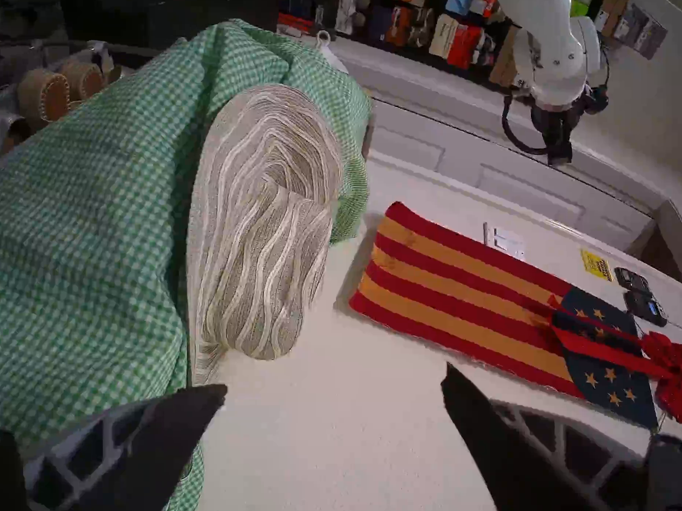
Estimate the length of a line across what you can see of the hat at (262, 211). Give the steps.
Real size ≈ 26.0 cm
Edges: (246, 354), (277, 84)
Size in the image = √((277 - 246)² + (354 - 84)²) = 272 px
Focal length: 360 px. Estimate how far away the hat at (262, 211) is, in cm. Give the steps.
Distance from the camera = focal length × real size / size in the image = 360 × 26.0 / 272 = 34.4 cm
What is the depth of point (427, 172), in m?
1.02
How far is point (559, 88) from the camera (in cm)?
42.0
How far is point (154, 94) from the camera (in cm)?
24.5
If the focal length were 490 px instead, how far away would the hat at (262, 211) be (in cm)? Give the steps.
Distance from the camera = focal length × real size / size in the image = 490 × 26.0 / 272 = 46.8 cm
